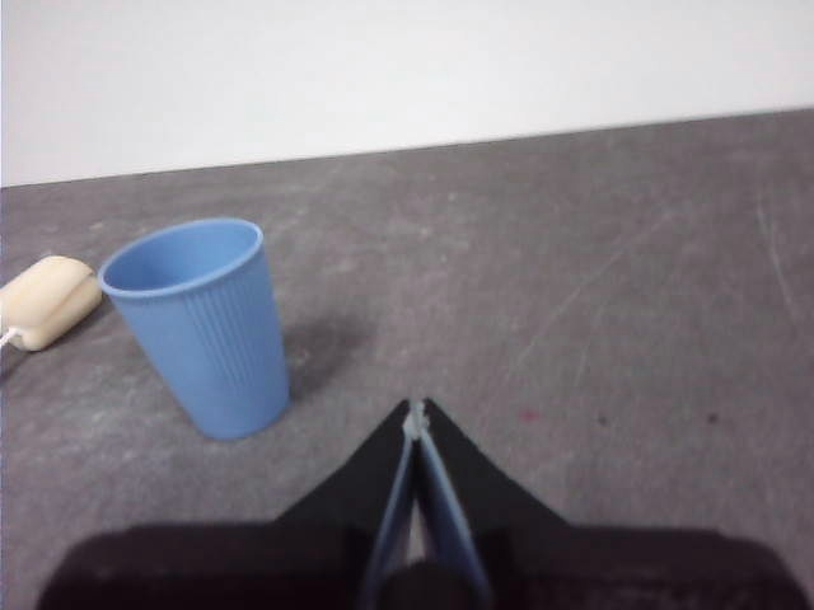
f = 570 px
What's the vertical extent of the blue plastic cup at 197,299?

Its top is 10.4 centimeters up.

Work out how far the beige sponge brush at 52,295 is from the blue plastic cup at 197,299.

Just about 25.4 centimeters.

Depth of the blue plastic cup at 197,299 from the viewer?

Looks like 26.6 centimeters.

